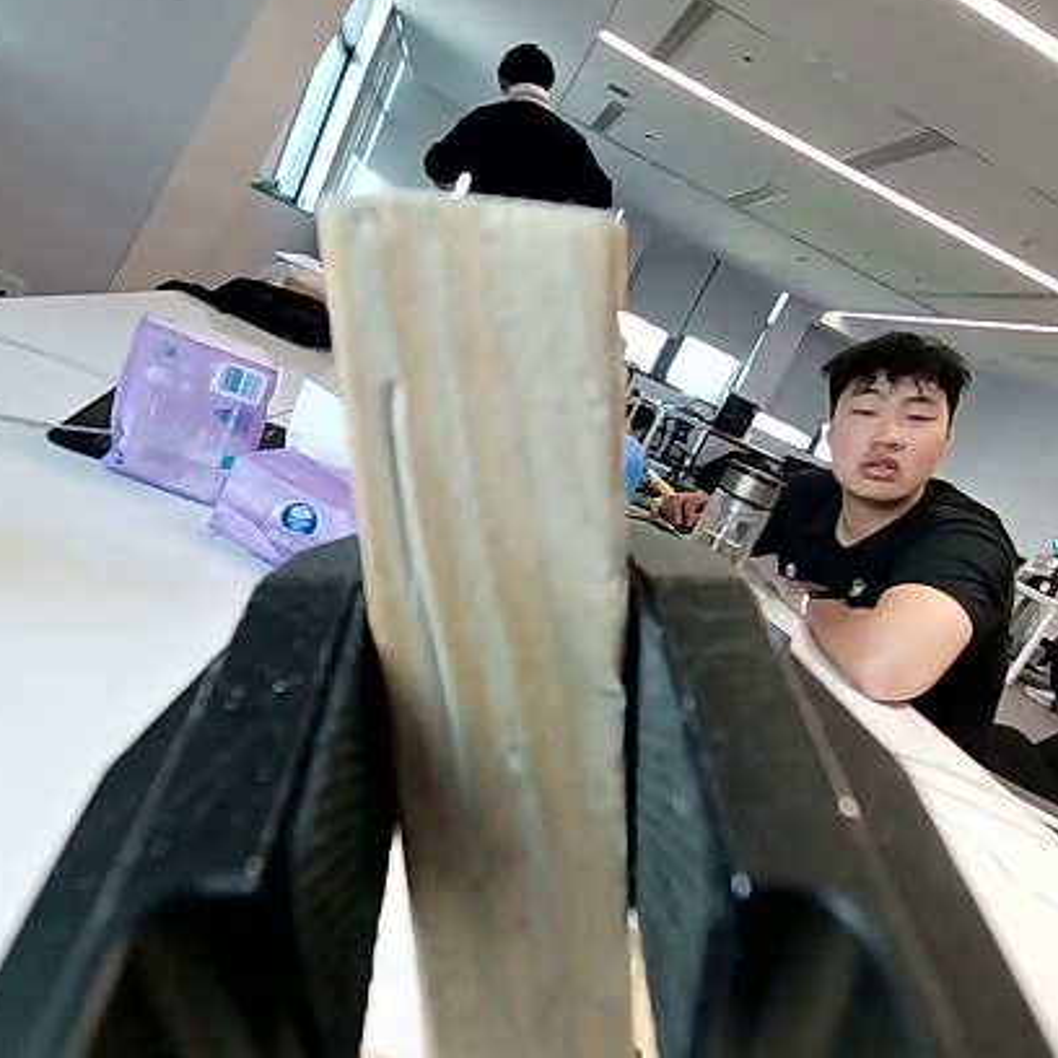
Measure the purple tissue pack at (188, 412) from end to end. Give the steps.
True size ≈ 10.1 cm
Opposite edges: (163, 489), (210, 346)
Size in pixels = √((210 − 163)² + (489 − 346)²) = 151 px
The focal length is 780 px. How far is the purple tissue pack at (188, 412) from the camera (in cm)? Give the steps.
Depth = focal length × true size ÷ size in pixels = 780 × 10.1 ÷ 151 = 52.2 cm
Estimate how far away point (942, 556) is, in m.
0.951
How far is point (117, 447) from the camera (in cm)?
51.6
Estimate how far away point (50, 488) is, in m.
0.451
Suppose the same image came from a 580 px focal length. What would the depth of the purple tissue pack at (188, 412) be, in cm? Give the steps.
Depth = focal length × true size ÷ size in pixels = 580 × 10.1 ÷ 151 = 38.8 cm
